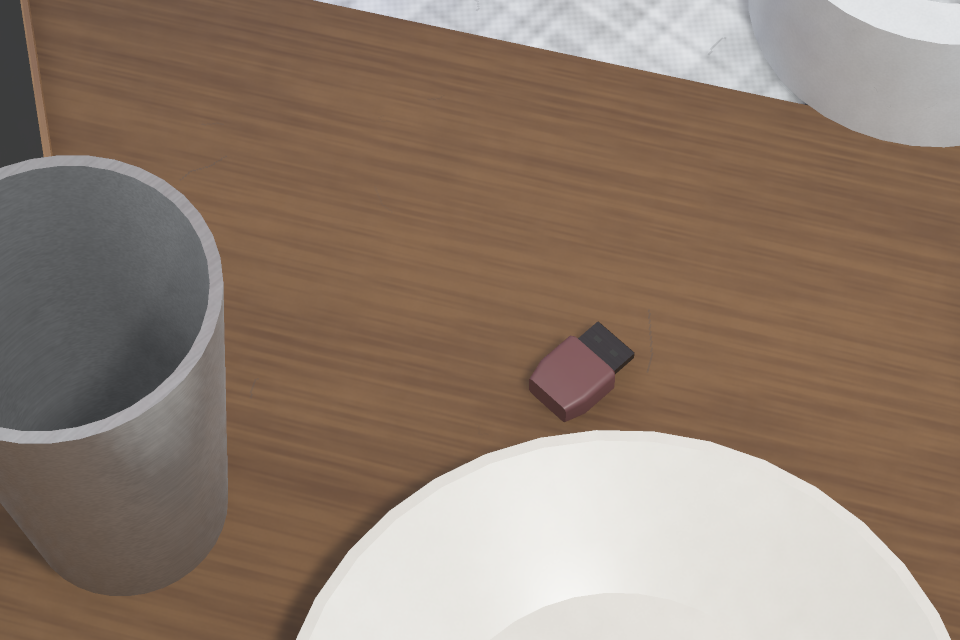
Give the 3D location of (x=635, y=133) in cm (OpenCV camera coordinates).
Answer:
(4.6, -5.5, 62.1)

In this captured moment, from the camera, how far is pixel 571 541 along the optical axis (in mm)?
544

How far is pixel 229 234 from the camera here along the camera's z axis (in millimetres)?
605

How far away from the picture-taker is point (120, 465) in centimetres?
47.0

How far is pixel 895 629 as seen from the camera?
521 mm

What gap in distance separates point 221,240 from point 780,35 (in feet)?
0.567

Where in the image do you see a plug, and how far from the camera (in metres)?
(579, 372), 0.570 metres

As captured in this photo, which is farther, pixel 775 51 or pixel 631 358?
pixel 775 51

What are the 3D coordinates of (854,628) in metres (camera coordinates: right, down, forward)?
(0.093, 0.077, 0.526)

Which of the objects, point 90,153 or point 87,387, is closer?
point 87,387

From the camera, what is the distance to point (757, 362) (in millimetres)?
582

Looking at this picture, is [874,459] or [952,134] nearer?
[874,459]

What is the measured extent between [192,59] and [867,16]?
0.201m

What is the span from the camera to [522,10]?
0.648 m

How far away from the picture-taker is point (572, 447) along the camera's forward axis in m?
0.543

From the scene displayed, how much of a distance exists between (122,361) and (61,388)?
0.018 m

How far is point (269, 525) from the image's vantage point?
1.832ft

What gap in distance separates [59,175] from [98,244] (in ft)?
0.085
